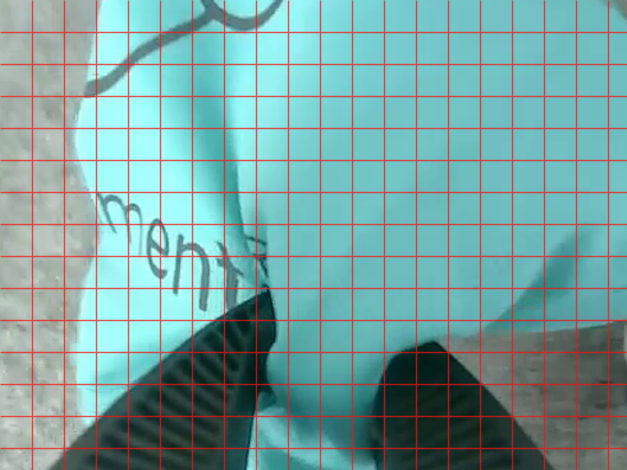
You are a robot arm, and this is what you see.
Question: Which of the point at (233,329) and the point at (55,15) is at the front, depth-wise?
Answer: the point at (233,329)

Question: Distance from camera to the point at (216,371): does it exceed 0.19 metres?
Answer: nope

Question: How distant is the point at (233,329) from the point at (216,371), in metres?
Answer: 0.013 metres

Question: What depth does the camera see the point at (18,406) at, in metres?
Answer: 0.256 metres

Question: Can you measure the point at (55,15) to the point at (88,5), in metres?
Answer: 0.012 metres

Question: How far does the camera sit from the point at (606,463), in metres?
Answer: 0.238 metres

